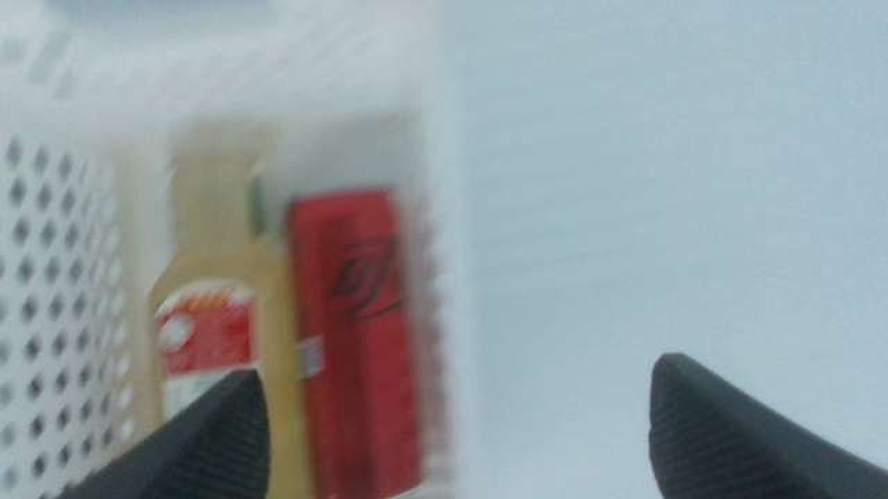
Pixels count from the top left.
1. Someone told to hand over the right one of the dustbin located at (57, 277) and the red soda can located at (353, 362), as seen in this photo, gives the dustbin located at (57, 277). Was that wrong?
yes
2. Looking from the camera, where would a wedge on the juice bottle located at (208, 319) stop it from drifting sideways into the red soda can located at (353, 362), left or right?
right
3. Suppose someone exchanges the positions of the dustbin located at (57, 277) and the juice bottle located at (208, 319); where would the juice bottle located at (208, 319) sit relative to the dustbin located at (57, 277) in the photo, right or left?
left
